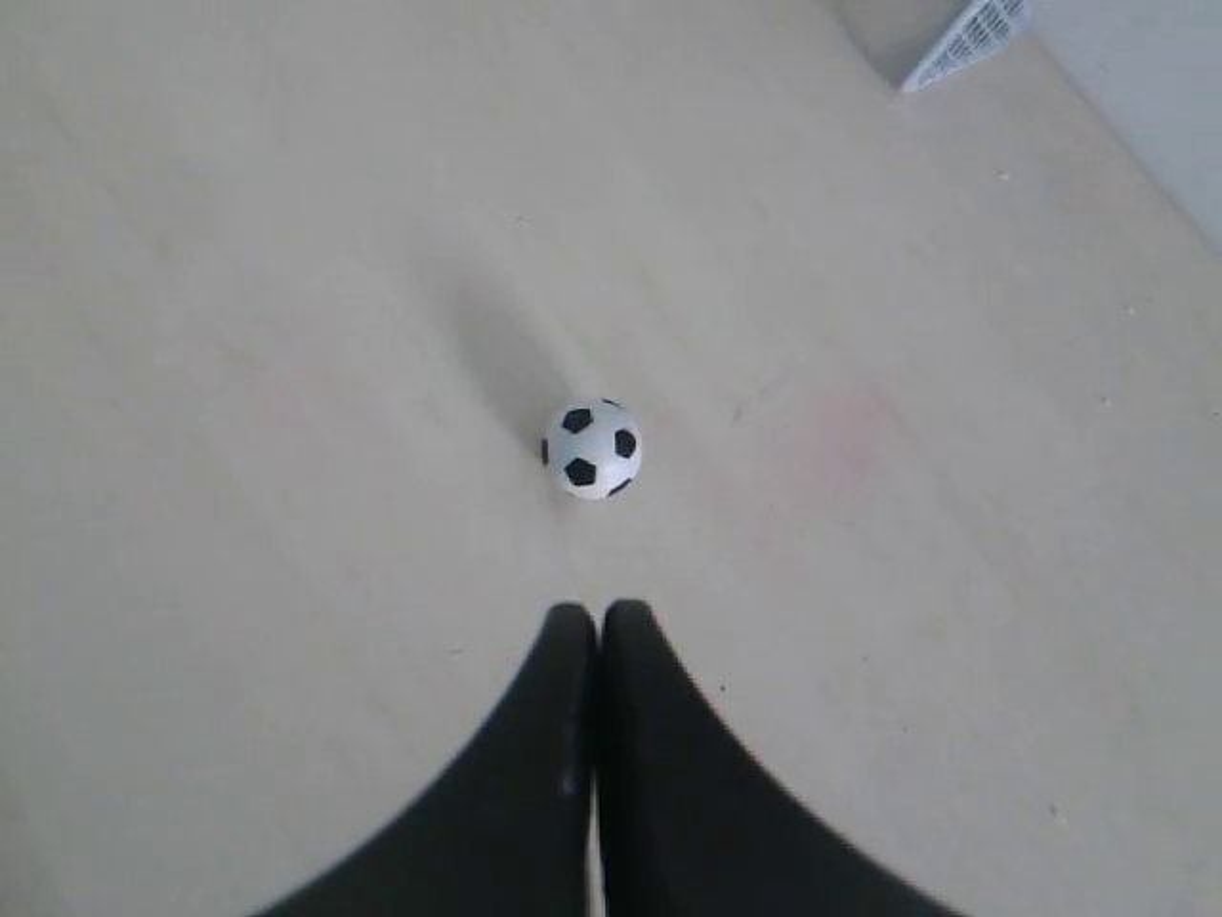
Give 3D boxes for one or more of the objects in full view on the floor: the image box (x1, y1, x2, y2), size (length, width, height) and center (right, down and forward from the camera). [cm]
- black and white ball: [542, 399, 642, 501], [3.1, 2.9, 3.4], [-1.0, 0.1, 32.6] cm

